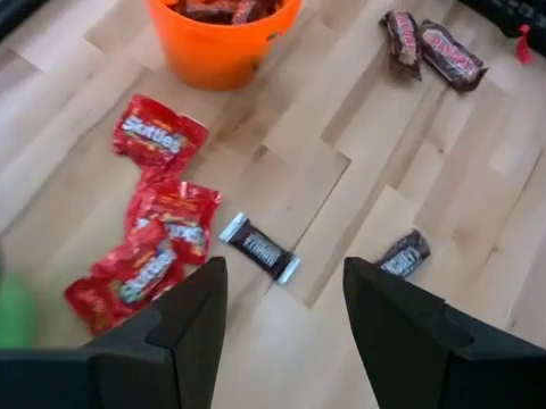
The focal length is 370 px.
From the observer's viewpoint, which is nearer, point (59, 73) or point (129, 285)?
point (129, 285)

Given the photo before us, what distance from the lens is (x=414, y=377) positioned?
0.070 metres

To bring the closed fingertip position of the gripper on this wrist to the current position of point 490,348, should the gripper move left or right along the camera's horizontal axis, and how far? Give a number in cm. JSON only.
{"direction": "right", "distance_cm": 3.0}

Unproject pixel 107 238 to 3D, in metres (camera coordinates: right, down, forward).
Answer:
(-0.151, 0.031, 0.328)

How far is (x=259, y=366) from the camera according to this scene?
326mm

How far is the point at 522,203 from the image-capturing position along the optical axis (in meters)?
0.423

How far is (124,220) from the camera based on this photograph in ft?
1.089

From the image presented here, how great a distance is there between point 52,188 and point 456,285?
1.332 feet

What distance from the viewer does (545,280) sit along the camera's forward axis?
0.403 m

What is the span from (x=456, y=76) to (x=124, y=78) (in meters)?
0.371

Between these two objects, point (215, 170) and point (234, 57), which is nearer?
point (234, 57)

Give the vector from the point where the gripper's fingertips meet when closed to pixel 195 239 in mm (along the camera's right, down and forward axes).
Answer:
(-76, 12, 224)

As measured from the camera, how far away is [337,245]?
36.8 centimetres

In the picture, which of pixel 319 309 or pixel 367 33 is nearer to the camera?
pixel 319 309

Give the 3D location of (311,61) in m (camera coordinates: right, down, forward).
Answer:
(0.042, -0.160, 0.417)

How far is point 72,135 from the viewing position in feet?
1.131

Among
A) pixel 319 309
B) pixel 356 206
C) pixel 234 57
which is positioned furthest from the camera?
pixel 356 206

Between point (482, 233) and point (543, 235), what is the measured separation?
0.074 metres

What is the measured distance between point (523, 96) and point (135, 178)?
18.31 inches

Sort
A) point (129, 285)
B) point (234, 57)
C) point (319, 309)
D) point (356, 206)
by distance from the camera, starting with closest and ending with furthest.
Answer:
point (129, 285)
point (234, 57)
point (319, 309)
point (356, 206)

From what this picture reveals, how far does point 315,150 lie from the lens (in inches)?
15.37

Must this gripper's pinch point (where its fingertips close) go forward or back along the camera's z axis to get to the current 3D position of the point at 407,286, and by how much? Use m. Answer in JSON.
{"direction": "back", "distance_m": 0.023}

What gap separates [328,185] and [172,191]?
0.157 metres

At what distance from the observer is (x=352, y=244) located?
1.220 feet

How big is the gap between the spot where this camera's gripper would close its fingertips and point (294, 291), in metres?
0.247

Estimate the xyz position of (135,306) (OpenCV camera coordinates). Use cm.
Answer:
(-11.4, 8.5, 30.0)

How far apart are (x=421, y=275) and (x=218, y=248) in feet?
0.673
